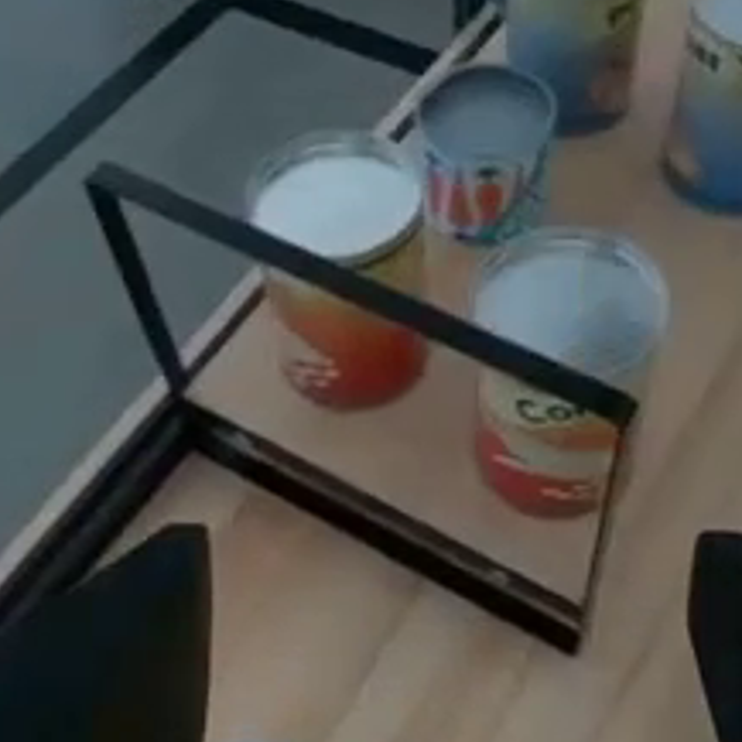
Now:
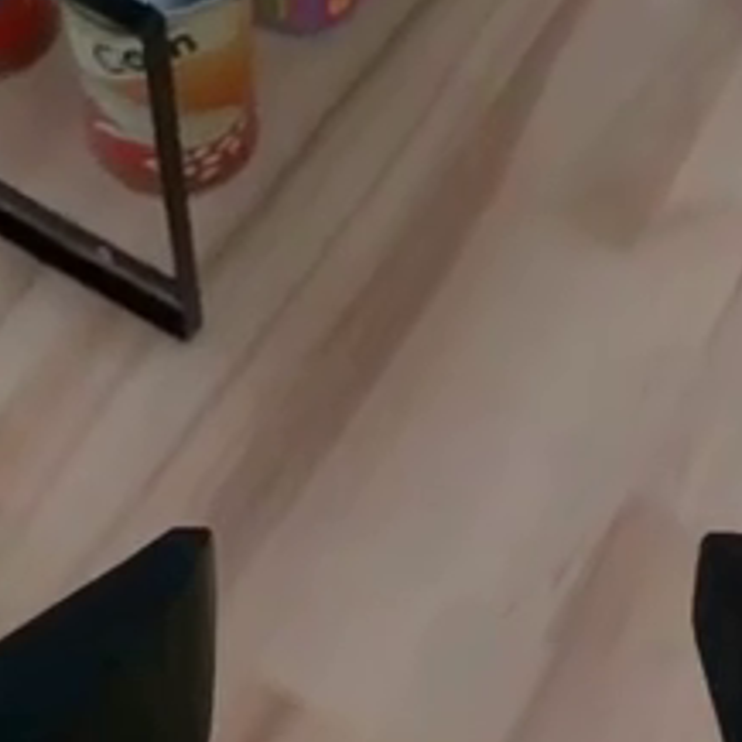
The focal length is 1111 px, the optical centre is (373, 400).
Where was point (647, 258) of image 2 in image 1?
out of view
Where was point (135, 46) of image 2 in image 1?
[564, 404]
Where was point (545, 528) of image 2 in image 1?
out of view
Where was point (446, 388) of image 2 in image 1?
out of view
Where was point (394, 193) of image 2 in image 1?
out of view
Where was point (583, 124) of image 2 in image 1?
out of view
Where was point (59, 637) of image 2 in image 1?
on the gripper
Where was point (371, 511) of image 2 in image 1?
out of view
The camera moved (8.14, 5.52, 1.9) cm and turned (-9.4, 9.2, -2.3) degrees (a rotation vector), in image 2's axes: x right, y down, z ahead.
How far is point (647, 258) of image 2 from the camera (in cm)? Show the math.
In image 1: out of view, so can't triangulate
Estimated depth ≈ 49.9 cm
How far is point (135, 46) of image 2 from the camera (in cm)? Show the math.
In image 1: (564, 404)
Lens distortion: small
Without the rotation = (564, 404) rotated by (9.4, -9.2, 2.3) degrees = (388, 225)
Disparity in x = 388 − 135 = 253 px
Pixels from centre = 388 − 373 = 15 px
Depth = (focal length × move right − pixels from centre × move ahead) ÷ disparity = (1111 × 8.14 − 15 × 1.9) ÷ 253 = (9043.54 − 28.5) ÷ 253 = 9015.04 ÷ 253 = 35.6 cm
